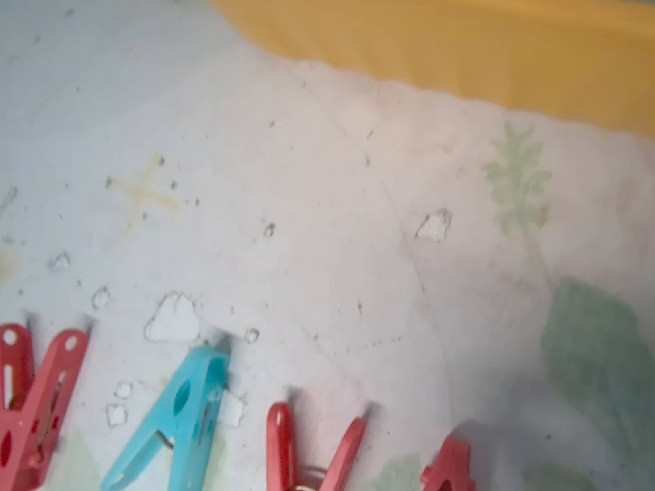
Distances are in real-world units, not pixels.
Give an estimate of the distance between the point at (402, 281) and the point at (4, 228).

16.4 cm

The point at (227, 336) and the point at (4, 228): which is further from the camera?

The point at (4, 228)

camera to the point at (402, 281) distance pls

14.9 cm

Where along the depth axis is the point at (517, 361), counting from the camera?

13.0 cm

Report the depth value at the point at (80, 244).

19.7 cm

What is the distance between the camera and the point at (48, 193)?

20.7 cm

